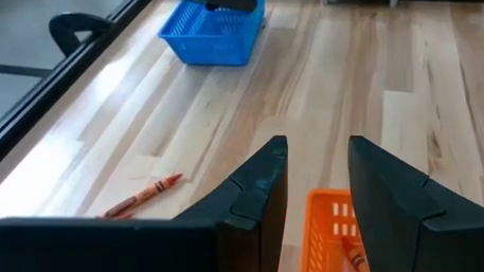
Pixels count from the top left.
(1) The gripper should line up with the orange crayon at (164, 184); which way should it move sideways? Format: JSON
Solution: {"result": "left"}
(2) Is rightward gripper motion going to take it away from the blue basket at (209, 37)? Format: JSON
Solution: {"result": true}
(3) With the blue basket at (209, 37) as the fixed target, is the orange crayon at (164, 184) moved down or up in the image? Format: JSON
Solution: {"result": "up"}
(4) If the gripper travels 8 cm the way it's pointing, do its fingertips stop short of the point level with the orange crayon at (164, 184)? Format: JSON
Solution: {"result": true}
